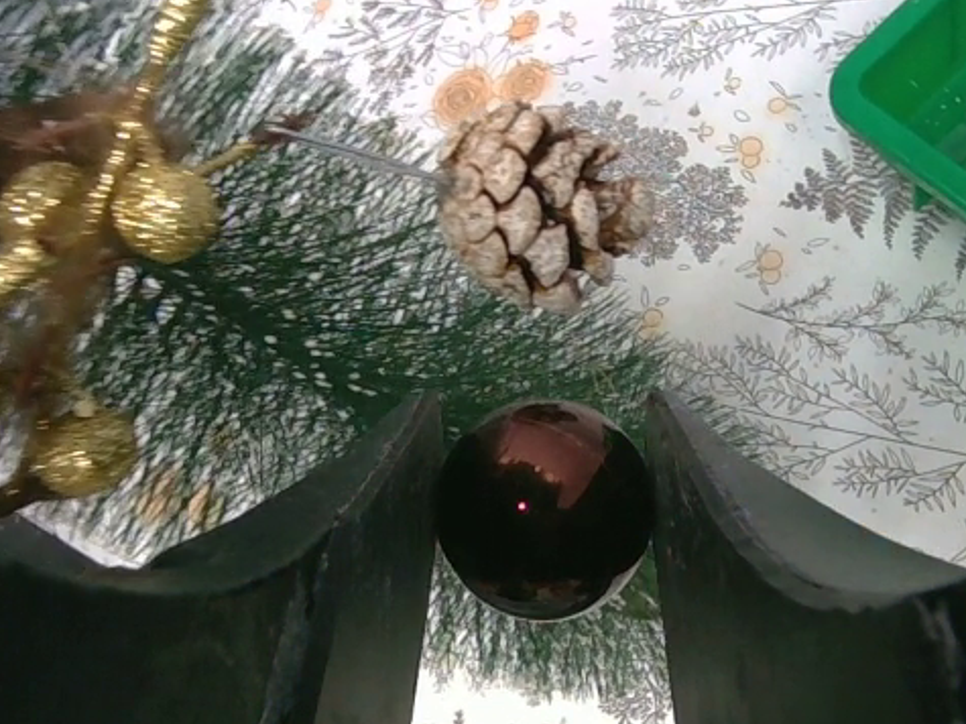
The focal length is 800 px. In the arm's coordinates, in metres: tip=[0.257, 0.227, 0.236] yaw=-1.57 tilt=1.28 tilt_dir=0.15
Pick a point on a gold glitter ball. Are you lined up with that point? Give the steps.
Gold glitter ball: at (41, 186)
Spot straight below the gripper: (779, 526)
Offset right in the image ≈ -0.030 m
Offset up in the image ≈ 0.015 m
Image right, in the arm's axes = (cos(yaw), sin(yaw)) = (cos(-1.57), sin(-1.57)) = (0.001, -1.000)
Image up, in the arm's axes = (-sin(yaw), cos(yaw)) = (1.000, 0.001)
Move = offset right × image right + offset up × image up = -0.030 × (0.001, -1.000) + 0.015 × (1.000, 0.001) = (0.015, 0.030) m
Target = tip + move = (0.257, 0.227) + (0.015, 0.030) = (0.272, 0.257) m
Distance to move = √(0.015² + 0.030²) = 0.034 m
Lined up (within 0.02 m)? 0.034 ≥ 0.02, so no
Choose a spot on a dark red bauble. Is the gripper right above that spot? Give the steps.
Dark red bauble: at (544, 491)
Spot straight below the gripper: (779, 526)
Offset right in the image ≈ 0.012 m (measured parallel to the ground, though from here the point appears left of the landing spot)
Offset up in the image ≈ -0.018 m (measured parallel to the ground, though from here the point appears above the landing spot)
Image right, in the arm's axes = (cos(yaw), sin(yaw)) = (cos(-1.57), sin(-1.57)) = (0.001, -1.000)
Image up, in the arm's axes = (-sin(yaw), cos(yaw)) = (1.000, 0.001)
Move = offset right × image right + offset up × image up = 0.012 × (0.001, -1.000) + (-0.018) × (1.000, 0.001) = (-0.018, -0.012) m
Target = tip + move = (0.257, 0.227) + (-0.018, -0.012) = (0.239, 0.215) m
Distance to move = √((-0.018)² + (-0.012)²) = 0.022 m
Lined up (within 0.02 m)? 0.022 ≥ 0.02, so no
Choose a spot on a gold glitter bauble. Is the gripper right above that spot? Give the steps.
Gold glitter bauble: at (163, 206)
Spot straight below the gripper: (779, 526)
Offset right in the image ≈ -0.015 m
Offset up in the image ≈ 0.012 m
Image right, in the arm's axes = (cos(yaw), sin(yaw)) = (cos(-1.57), sin(-1.57)) = (0.001, -1.000)
Image up, in the arm's axes = (-sin(yaw), cos(yaw)) = (1.000, 0.001)
Move = offset right × image right + offset up × image up = -0.015 × (0.001, -1.000) + 0.012 × (1.000, 0.001) = (0.012, 0.015) m
Target = tip + move = (0.257, 0.227) + (0.012, 0.015) = (0.269, 0.242) m
Distance to move = √(0.012² + 0.015²) = 0.019 m
Lined up (within 0.02 m)? 0.019 < 0.02, so yes
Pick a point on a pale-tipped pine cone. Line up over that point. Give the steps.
Pale-tipped pine cone: at (533, 220)
Spot straight below the gripper: (779, 526)
Offset right in the image ≈ 0.007 m (measured parallel to the ground, though from here the point appears left of the landing spot)
Offset up in the image ≈ 0.031 m
Image right, in the arm's axes = (cos(yaw), sin(yaw)) = (cos(-1.57), sin(-1.57)) = (0.001, -1.000)
Image up, in the arm's axes = (-sin(yaw), cos(yaw)) = (1.000, 0.001)
Move = offset right × image right + offset up × image up = 0.007 × (0.001, -1.000) + 0.031 × (1.000, 0.001) = (0.031, -0.007) m
Target = tip + move = (0.257, 0.227) + (0.031, -0.007) = (0.288, 0.220) m
Distance to move = √(0.031² + (-0.007)²) = 0.032 m
Lined up already (within 0.02 m)? 0.032 ≥ 0.02, so no
